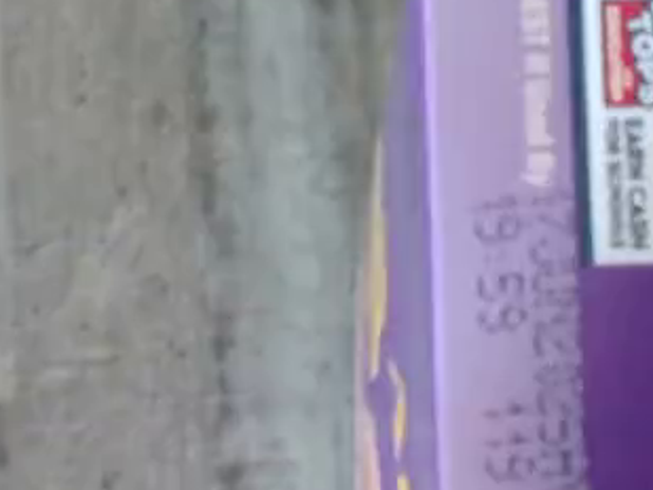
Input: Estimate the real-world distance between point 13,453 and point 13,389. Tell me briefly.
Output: Approximately 1.9 centimeters.
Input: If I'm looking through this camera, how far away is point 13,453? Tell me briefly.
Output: Roughly 38.9 centimeters from the viewpoint.
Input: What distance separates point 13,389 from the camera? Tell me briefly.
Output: I'd estimate 39.0 centimeters.
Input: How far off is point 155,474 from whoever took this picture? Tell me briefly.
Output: 39.1 centimeters.
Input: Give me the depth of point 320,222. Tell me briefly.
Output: About 39.9 centimeters from the camera.
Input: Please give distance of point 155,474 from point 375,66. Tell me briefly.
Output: Around 14.4 centimeters.
